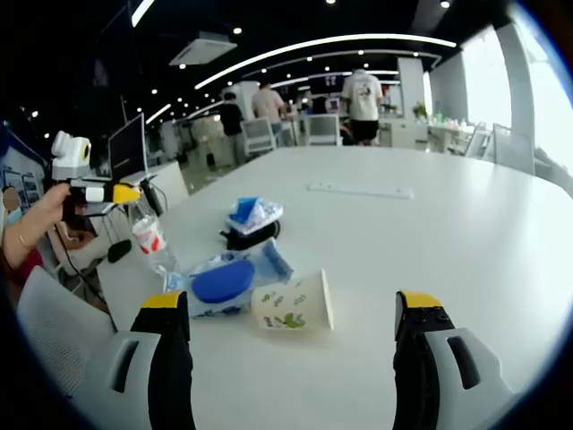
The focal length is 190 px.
The spot at pixel (289, 296) is at a depth of 18 cm.
From the camera's viewpoint, the closer of the spot at pixel (231, 349) and the spot at pixel (283, 278) is the spot at pixel (231, 349).
Looking at the spot at pixel (208, 152) and the spot at pixel (374, 97), the one further back is the spot at pixel (208, 152).
Taking depth into account, the spot at pixel (231, 349) and the spot at pixel (289, 296) are 11 cm apart.
